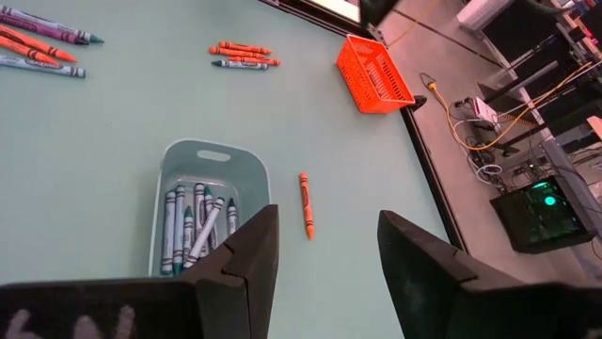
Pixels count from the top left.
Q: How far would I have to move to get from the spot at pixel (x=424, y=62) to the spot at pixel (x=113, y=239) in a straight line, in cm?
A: 319.9
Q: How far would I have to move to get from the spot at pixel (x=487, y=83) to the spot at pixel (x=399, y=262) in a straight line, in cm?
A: 433.9
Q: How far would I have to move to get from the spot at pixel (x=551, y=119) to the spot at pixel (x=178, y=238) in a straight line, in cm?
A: 327.1
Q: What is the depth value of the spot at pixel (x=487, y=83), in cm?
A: 367.1
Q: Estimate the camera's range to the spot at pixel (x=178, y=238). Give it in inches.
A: 11.5
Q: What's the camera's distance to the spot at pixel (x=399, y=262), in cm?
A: 8.9
